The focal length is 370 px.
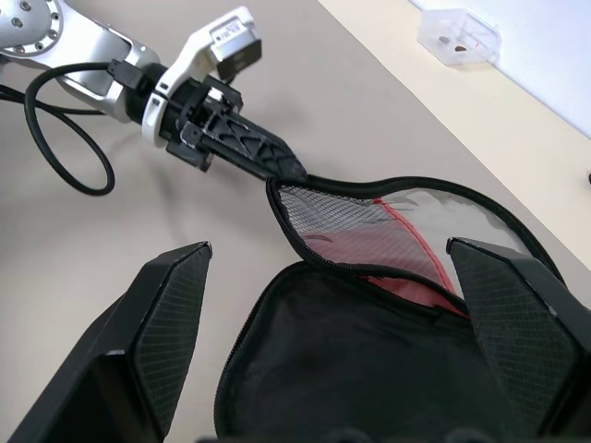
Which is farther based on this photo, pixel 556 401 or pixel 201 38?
pixel 201 38

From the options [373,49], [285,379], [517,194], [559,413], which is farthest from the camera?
[373,49]

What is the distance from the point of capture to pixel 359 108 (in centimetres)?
50.9

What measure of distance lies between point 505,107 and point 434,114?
13.6 centimetres

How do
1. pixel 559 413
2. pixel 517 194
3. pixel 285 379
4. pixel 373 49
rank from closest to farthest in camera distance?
pixel 559 413 → pixel 285 379 → pixel 517 194 → pixel 373 49

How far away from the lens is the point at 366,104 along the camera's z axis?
517mm

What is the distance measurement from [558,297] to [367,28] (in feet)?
2.384

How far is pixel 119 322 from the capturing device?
0.064 meters

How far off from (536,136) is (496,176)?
14.2 cm

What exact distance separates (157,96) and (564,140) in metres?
0.564

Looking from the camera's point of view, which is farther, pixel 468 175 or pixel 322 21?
pixel 322 21

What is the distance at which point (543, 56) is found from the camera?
572 millimetres

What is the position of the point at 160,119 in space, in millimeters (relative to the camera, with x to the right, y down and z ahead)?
(-94, -73, 264)

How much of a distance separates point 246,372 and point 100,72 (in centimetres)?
23.8

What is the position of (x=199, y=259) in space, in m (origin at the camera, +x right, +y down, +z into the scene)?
(-0.024, 0.010, 0.096)

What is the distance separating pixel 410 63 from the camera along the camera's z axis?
0.618m

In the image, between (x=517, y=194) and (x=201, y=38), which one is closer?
(x=201, y=38)

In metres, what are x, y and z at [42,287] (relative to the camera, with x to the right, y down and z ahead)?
(-0.199, 0.053, 0.290)

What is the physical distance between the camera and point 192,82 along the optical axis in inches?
10.80

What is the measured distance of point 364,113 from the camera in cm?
50.2

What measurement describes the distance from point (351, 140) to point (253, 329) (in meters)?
0.278

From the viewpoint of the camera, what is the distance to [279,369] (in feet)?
0.849

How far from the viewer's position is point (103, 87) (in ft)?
0.865
